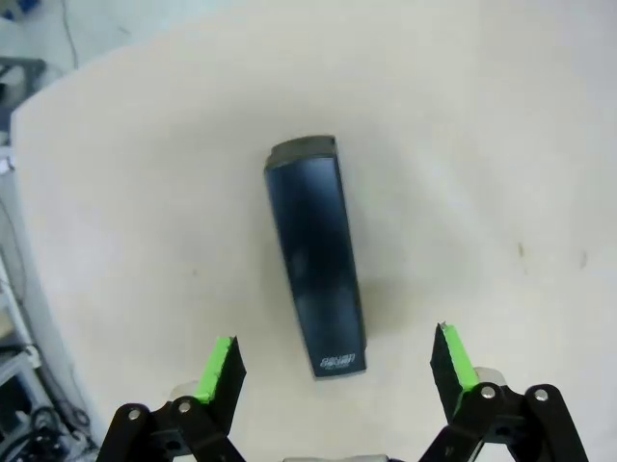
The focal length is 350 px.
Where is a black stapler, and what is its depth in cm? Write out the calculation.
Position in the image: (316, 258)
Edge pixels: (284, 262), (352, 251)
Apparent span = √((352 − 284)² + (262 − 251)²) = 69 px
Actual span ≈ 2.7 cm
Distance = focal length × actual span ÷ apparent span = 350 × 2.7 ÷ 69 = 13.7 cm
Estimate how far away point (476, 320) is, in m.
0.19
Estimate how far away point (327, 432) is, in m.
0.21
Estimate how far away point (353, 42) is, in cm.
16.7
